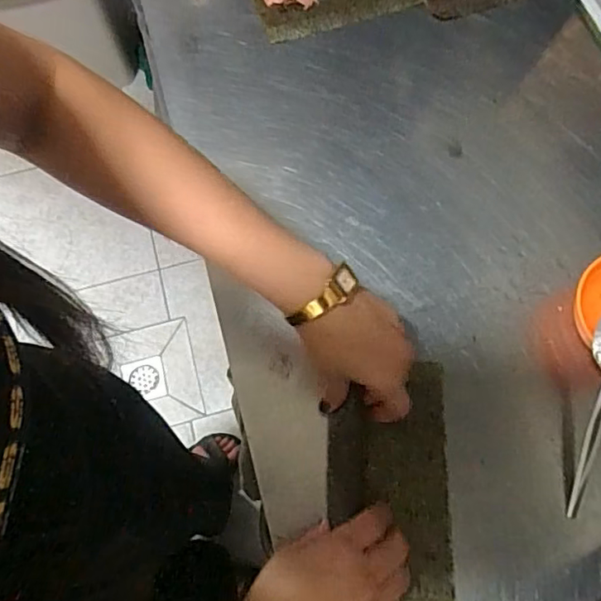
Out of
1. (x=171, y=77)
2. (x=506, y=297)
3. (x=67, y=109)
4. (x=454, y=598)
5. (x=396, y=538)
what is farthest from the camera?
(x=171, y=77)

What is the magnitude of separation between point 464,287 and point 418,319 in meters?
0.054

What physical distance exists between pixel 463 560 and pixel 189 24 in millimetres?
601

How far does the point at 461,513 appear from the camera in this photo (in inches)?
17.08

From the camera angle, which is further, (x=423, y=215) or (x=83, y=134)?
(x=423, y=215)

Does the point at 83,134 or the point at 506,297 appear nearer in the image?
the point at 83,134

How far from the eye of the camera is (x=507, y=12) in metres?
0.595

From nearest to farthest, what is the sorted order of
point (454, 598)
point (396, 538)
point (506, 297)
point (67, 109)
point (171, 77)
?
point (67, 109) → point (396, 538) → point (454, 598) → point (506, 297) → point (171, 77)

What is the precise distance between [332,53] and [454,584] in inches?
20.55

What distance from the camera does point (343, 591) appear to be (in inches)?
12.85

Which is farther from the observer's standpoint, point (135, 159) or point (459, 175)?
point (459, 175)

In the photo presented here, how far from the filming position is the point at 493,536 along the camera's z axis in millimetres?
426

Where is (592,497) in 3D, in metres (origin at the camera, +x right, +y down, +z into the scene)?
(0.232, 0.156, 0.429)

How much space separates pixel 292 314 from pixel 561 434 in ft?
0.840

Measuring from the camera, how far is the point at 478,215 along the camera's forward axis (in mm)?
519

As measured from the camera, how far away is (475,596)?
16.19 inches

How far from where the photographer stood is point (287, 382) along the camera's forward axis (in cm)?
48.6

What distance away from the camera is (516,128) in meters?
0.546

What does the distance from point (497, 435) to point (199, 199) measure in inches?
12.27

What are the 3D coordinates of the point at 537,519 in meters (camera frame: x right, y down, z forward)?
(0.187, 0.172, 0.427)

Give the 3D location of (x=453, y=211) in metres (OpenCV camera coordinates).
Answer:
(0.149, -0.088, 0.519)

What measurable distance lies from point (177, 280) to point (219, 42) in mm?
844

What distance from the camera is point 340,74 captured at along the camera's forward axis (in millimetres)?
572
